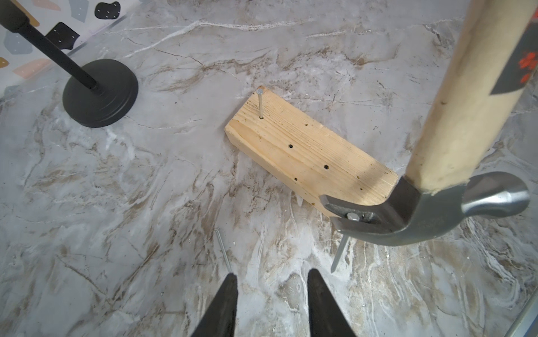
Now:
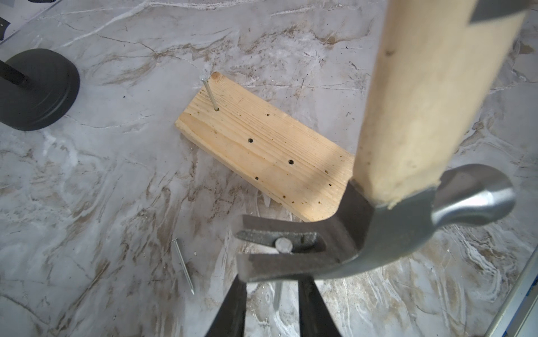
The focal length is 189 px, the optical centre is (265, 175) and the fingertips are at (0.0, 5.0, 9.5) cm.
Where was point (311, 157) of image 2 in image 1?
[344, 163]
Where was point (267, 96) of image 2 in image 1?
[302, 108]
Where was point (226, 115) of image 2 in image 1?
[269, 123]
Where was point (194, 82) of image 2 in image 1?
[236, 93]
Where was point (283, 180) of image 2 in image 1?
[319, 182]
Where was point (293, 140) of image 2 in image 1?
[329, 148]
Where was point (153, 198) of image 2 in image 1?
[199, 191]
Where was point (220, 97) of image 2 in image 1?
[264, 108]
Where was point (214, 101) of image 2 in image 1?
[260, 110]
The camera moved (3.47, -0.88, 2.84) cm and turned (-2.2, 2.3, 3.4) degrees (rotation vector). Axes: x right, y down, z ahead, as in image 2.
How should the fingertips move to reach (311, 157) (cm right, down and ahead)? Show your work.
In image 1: (344, 163)
Lens distortion: small
Without the rotation = (344, 163) rotated by (2.2, -2.3, -3.4) degrees = (334, 152)
Parallax in x = 334 - 311 = 23 px
Pixels from centre = 334 - 265 = 69 px
Depth = (focal length * move right - pixels from centre * move ahead) / parallax = (189 * 3.47 - 69 * 2.84) / 23 = (655.83 - 195.96) / 23 = 459.87 / 23 = 20.0 cm
Right of the camera = (x - centre x) * depth / focal length = (311 - 265) * 20.0 / 189 = 4.9 cm
Down from the camera = (y - centre y) * depth / focal length = (157 - 175) * 20.0 / 189 = -1.9 cm
From the fingertips = (right, down, depth) - fingertips = (4.9, -1.9, 20.0) - (0.0, 5.0, 9.5) = (4.9, -6.9, 10.5) cm
Between the fingers? no
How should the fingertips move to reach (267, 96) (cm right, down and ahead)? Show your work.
In image 1: (302, 108)
Lens distortion: small
Without the rotation = (302, 108) rotated by (2.2, -2.3, -3.4) degrees = (290, 98)
Parallax in x = 290 - 267 = 23 px
Pixels from centre = 290 - 265 = 25 px
Depth = (focal length * move right - pixels from centre * move ahead) / parallax = (189 * 3.47 - 25 * 2.84) / 23 = (655.83 - 71) / 23 = 584.83 / 23 = 25.4 cm
Right of the camera ≈ 0.3 cm
Down from the camera ≈ -9.9 cm
From the fingertips = (right, down, depth) - fingertips = (0.3, -9.9, 25.4) - (0.0, 5.0, 9.5) = (0.3, -14.9, 15.9) cm
Between the fingers? no
